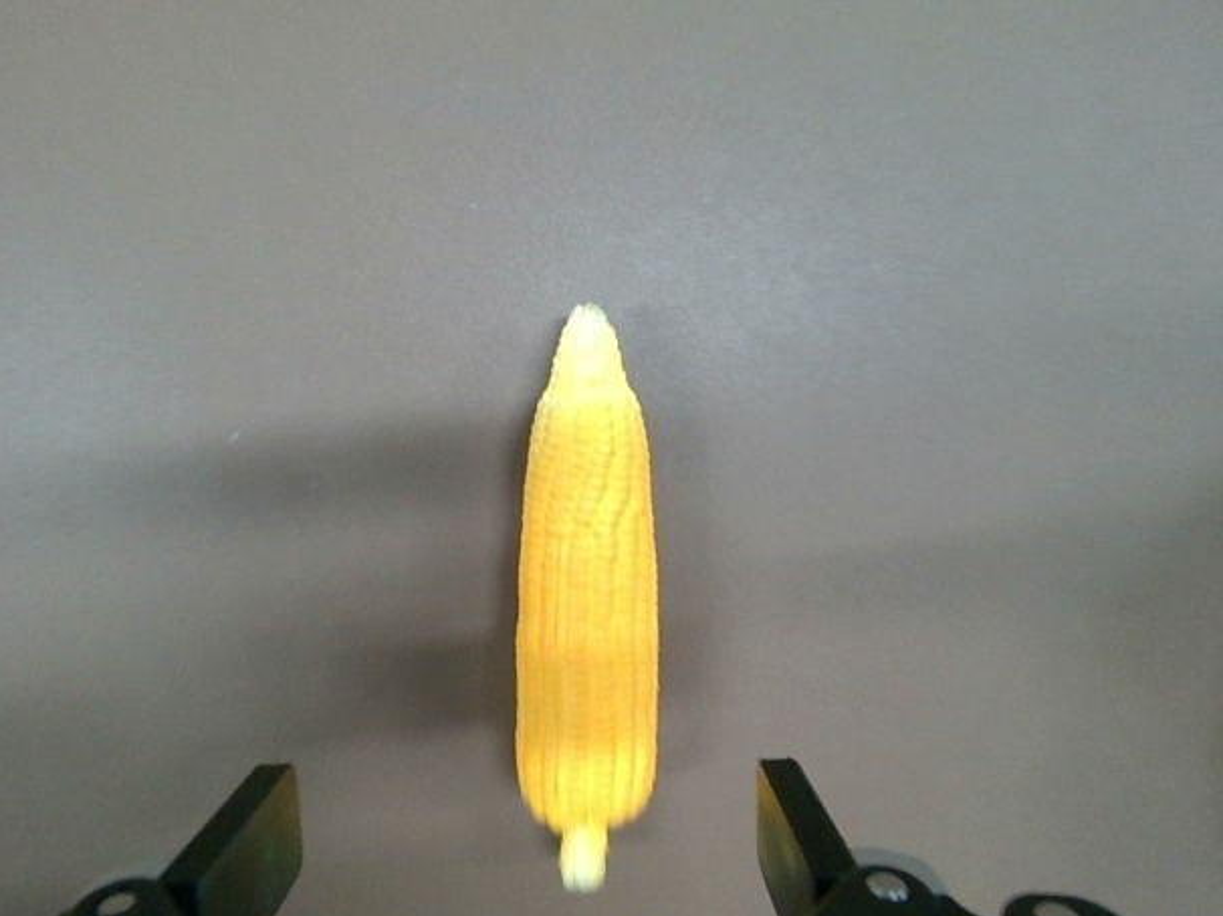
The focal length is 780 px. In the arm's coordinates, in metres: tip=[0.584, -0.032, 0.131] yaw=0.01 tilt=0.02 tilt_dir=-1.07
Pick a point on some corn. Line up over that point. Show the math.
Corn: at (588, 559)
Going straight down, the gripper lands at: (542, 634)
Offset right in the picture ≈ 0.015 m
Offset up in the picture ≈ 0.025 m
Picture right, in the arm's axes = (cos(yaw), sin(yaw)) = (cos(0.01), sin(0.01)) = (1.000, 0.010)
Picture up, in the arm's axes = (-sin(yaw), cos(yaw)) = (-0.010, 1.000)
Move = offset right × picture right + offset up × picture up = 0.015 × (1.000, 0.010) + 0.025 × (-0.010, 1.000) = (0.015, 0.025) m
Target = tip + move = (0.584, -0.032) + (0.015, 0.025) = (0.599, -0.007) m
Distance to move = √(0.015² + 0.025²) = 0.029 m
Lined up already (within 0.02 m)? 0.029 ≥ 0.02, so no
